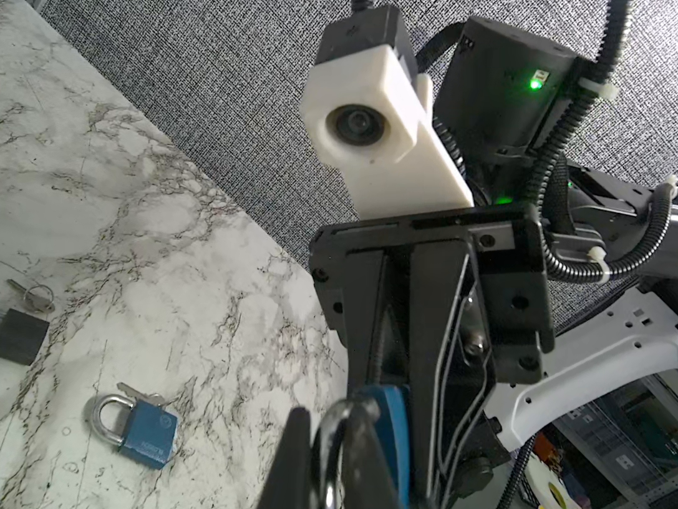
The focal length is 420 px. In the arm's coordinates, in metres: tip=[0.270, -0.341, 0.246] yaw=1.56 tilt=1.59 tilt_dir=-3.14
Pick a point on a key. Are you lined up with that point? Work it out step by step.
Key: pixel (125, 388)
Where the gripper would land if it went straight down: (320, 435)
Offset right in the picture ~ 0.013 m (as if seen from straight overhead; perspective puts the point's pixel left of the landing spot)
Offset up in the picture ~ 0.177 m
Picture right, in the arm's axes = (cos(yaw), sin(yaw)) = (cos(1.56), sin(1.56)) = (0.011, 1.000)
Picture up, in the arm's axes = (-sin(yaw), cos(yaw)) = (-1.000, 0.011)
Move = offset right * picture right + offset up * picture up = 0.013 * (0.011, 1.000) + 0.177 * (-1.000, 0.011) = (-0.177, 0.015) m
Goal = tip + move = (0.270, -0.341) + (-0.177, 0.015) = (0.093, -0.326) m
Length of the move = sqrt((-0.177)**2 + 0.015**2) = 0.178 m
Lined up (within 0.02 m)? 0.178 >= 0.02, so no
